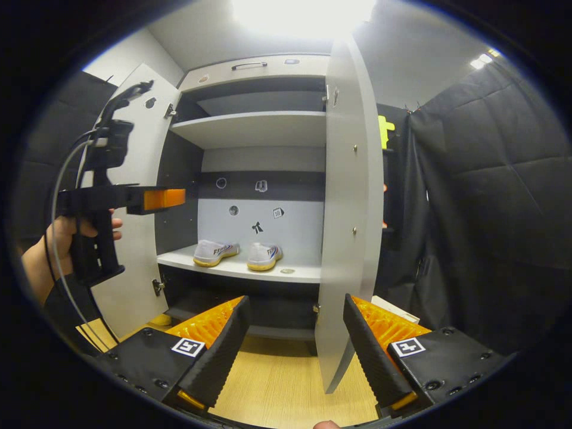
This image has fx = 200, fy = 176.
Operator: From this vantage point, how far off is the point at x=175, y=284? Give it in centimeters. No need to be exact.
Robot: 50 centimeters
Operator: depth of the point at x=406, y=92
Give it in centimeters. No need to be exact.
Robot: 88 centimeters
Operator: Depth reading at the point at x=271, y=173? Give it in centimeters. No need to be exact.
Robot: 67 centimeters
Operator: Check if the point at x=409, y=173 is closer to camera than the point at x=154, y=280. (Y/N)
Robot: N
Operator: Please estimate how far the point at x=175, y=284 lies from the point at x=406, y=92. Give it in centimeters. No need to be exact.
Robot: 180 centimeters
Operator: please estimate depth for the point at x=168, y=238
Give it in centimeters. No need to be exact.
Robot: 51 centimeters
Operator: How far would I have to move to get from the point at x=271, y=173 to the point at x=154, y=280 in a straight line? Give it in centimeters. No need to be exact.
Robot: 56 centimeters
